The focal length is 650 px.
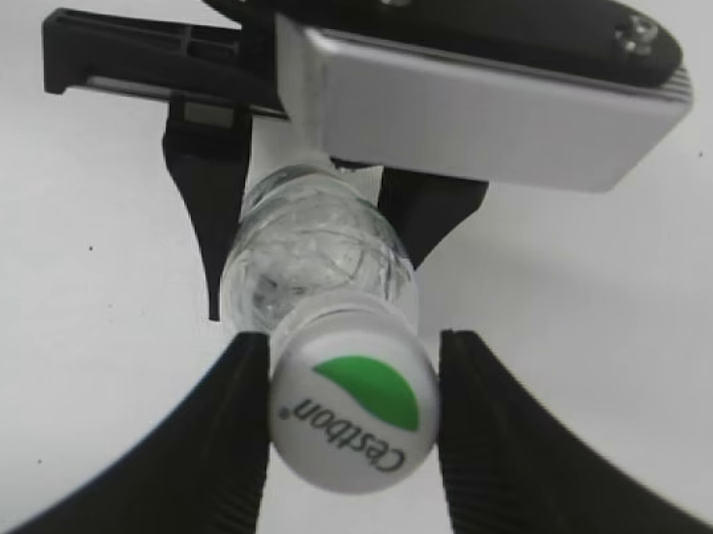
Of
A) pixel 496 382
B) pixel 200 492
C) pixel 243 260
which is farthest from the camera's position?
pixel 243 260

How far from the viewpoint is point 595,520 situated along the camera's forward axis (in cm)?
6.6

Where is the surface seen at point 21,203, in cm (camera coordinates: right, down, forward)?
(-13.6, -2.6, 26.7)

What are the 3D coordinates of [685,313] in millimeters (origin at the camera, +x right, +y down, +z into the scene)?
(161, 23, 318)

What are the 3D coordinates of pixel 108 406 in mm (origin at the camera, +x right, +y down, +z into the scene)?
(-107, 60, 286)

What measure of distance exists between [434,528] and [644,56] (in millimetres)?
265

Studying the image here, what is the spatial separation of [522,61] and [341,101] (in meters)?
0.03

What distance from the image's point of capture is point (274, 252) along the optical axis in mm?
183

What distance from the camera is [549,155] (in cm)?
11.9

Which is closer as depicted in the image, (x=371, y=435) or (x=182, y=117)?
(x=371, y=435)

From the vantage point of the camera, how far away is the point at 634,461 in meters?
0.33

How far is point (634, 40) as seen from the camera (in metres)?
0.11

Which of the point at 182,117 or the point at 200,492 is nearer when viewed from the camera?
the point at 200,492

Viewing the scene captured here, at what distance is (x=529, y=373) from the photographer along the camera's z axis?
1.025 ft

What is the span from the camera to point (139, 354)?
284mm

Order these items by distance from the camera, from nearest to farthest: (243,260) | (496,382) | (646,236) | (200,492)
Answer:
(200,492) < (496,382) < (243,260) < (646,236)

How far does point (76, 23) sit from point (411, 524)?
0.26m

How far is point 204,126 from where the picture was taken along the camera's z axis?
19.1cm

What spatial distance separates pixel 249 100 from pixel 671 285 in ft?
0.76

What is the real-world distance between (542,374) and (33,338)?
0.23 metres

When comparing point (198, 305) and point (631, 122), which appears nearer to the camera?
point (631, 122)

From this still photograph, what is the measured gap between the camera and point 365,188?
0.28 m
